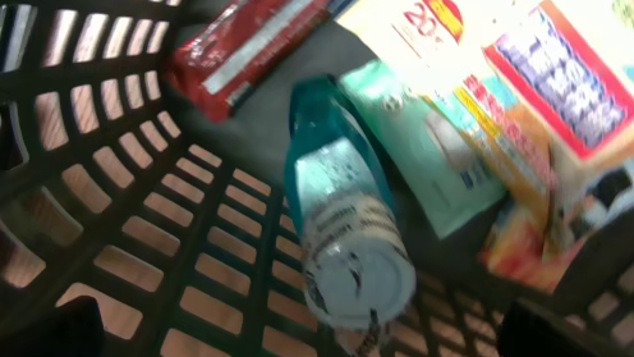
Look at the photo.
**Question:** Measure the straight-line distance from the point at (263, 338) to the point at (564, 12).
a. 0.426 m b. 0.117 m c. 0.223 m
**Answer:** c

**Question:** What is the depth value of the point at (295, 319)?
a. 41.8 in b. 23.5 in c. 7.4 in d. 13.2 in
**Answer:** c

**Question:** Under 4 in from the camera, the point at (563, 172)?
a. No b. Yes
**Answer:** a

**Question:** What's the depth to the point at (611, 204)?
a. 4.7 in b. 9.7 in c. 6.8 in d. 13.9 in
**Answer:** b

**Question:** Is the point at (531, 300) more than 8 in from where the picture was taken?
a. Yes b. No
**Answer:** a

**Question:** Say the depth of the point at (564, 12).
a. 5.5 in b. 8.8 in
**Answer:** b

